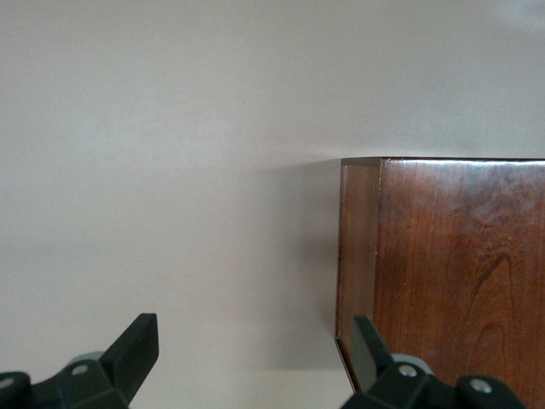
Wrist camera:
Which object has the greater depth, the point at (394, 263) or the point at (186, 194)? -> the point at (186, 194)
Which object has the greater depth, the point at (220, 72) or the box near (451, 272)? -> the point at (220, 72)
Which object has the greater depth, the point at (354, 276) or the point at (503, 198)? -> the point at (354, 276)
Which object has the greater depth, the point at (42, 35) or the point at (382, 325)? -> the point at (42, 35)
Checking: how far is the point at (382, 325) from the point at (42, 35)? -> approx. 27.7 inches
